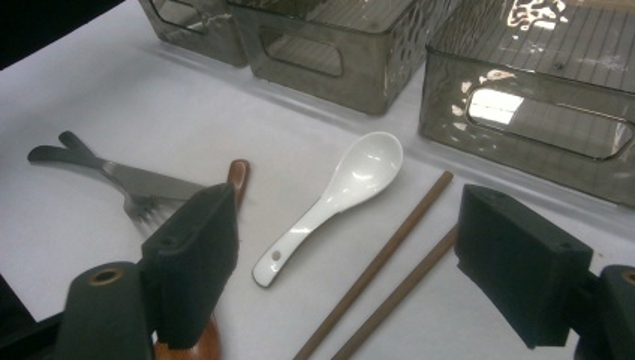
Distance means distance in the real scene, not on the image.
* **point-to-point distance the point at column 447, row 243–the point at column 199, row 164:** 20.2 cm
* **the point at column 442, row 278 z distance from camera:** 19.4 cm
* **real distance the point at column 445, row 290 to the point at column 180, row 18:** 36.0 cm
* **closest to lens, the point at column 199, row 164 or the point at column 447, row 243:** the point at column 447, row 243
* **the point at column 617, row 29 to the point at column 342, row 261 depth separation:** 10.0 cm
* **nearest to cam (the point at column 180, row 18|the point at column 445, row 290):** the point at column 445, row 290
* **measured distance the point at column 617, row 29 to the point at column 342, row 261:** 34.7 cm
